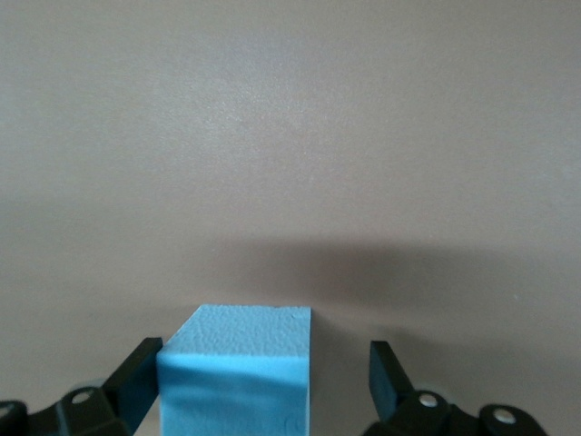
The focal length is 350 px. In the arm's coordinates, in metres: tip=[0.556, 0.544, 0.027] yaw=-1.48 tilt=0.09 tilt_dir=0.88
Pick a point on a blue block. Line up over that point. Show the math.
Blue block: pixel (232, 368)
Spot straight below the gripper: (269, 347)
Gap right in the image ~ -0.011 m
Gap up in the image ~ 0.004 m
Image right, in the arm's axes = (cos(yaw), sin(yaw)) = (cos(-1.48), sin(-1.48)) = (0.091, -0.996)
Image up, in the arm's axes = (-sin(yaw), cos(yaw)) = (0.996, 0.091)
Move = gap right * image right + gap up * image up = -0.011 * (0.091, -0.996) + 0.004 * (0.996, 0.091) = (0.003, 0.011) m
Target = tip + move = (0.556, 0.544) + (0.003, 0.011) = (0.559, 0.555) m
Length of the move = sqrt(0.003**2 + 0.011**2) = 0.011 m
Lined up before moving (within 0.02 m)? 0.011 < 0.02, so yes
